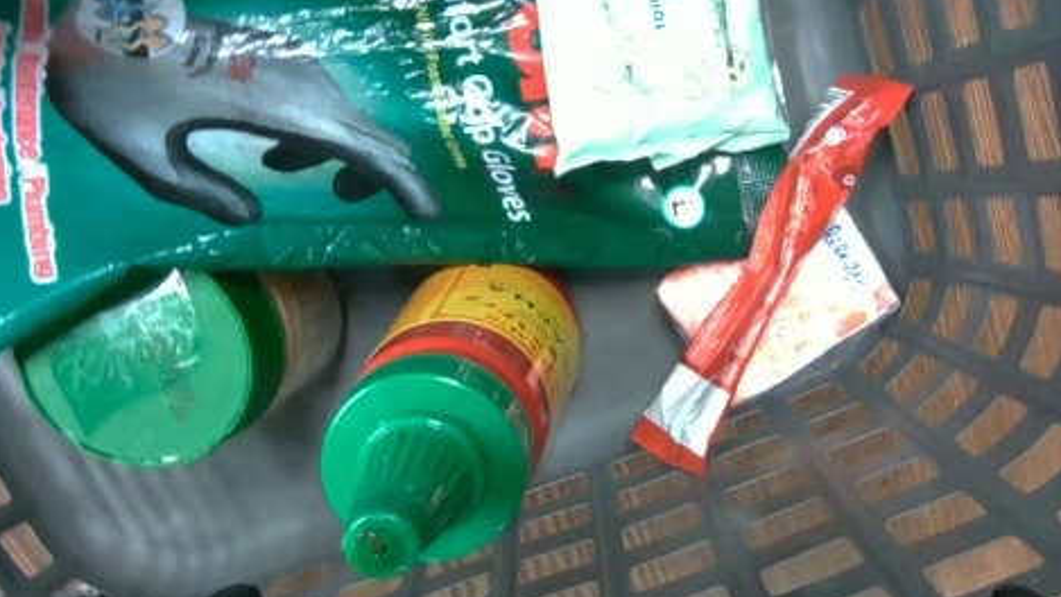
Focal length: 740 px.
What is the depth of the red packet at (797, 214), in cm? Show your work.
Real size ≈ 14.9 cm
Edge pixels: (664, 460), (872, 77)
Size in the image = √((872 − 664)² + (460 − 77)²) = 436 px
Distance from the camera = focal length × real size / size in the image = 740 × 14.9 / 436 = 25.3 cm
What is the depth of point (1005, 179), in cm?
21.2
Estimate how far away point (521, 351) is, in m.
0.175
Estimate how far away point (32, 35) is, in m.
0.213
